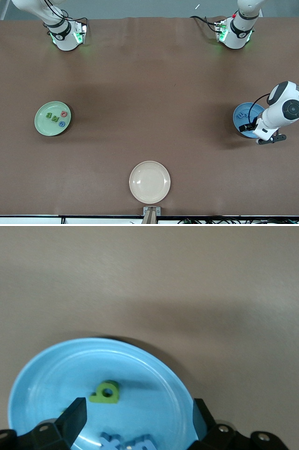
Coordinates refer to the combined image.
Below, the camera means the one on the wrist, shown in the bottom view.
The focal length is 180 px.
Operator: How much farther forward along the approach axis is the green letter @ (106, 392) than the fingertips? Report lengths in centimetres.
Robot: Around 3.5 cm to go.
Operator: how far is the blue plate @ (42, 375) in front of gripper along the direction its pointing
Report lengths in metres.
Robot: Estimated 0.031 m.
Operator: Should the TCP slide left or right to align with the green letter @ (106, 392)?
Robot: I'd say left.
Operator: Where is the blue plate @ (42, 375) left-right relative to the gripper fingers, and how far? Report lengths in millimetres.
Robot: About 107 mm to the left.
